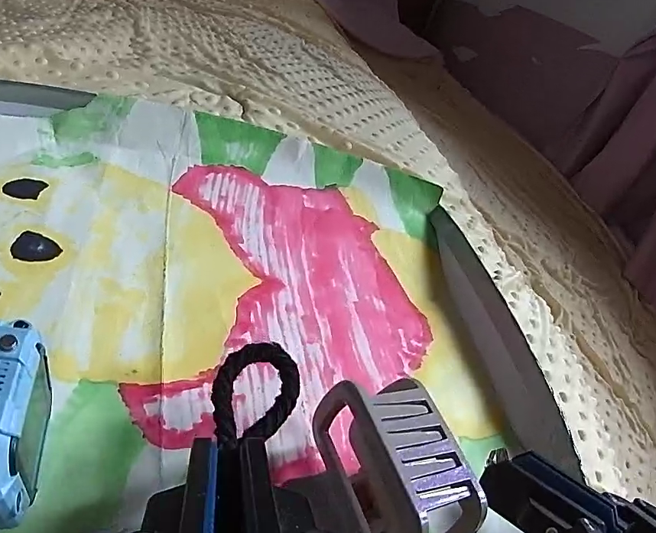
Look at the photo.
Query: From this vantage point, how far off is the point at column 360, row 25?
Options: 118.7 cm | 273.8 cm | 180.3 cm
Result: 118.7 cm
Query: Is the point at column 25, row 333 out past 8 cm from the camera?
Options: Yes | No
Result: Yes
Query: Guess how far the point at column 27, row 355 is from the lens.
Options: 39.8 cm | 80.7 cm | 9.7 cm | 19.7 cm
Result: 9.7 cm
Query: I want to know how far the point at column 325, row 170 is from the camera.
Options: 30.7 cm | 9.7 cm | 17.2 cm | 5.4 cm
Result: 30.7 cm
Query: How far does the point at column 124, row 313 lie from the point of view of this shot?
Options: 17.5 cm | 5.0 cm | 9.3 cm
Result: 17.5 cm
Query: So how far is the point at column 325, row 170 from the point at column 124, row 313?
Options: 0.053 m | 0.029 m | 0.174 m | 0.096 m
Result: 0.174 m
